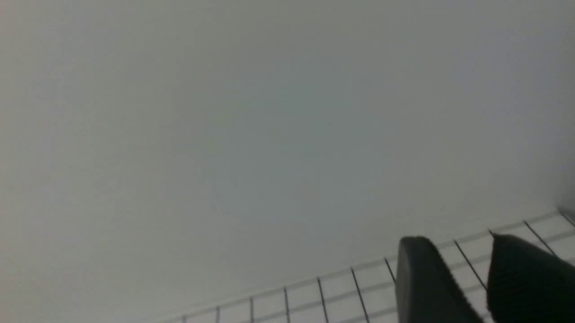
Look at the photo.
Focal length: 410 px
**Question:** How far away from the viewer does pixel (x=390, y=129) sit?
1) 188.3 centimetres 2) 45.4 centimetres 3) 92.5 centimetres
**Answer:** 2)

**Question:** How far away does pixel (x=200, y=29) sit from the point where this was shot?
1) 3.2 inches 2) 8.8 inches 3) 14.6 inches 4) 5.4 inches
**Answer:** 3)

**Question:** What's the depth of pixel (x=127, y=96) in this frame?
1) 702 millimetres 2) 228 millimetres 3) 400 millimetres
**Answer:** 3)

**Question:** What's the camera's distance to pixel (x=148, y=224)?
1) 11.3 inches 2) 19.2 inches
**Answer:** 2)

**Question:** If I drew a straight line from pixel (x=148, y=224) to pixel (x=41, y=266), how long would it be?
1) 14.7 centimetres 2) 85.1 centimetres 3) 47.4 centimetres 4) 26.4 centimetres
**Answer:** 1)

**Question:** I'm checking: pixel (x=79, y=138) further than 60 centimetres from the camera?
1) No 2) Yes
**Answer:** 1)

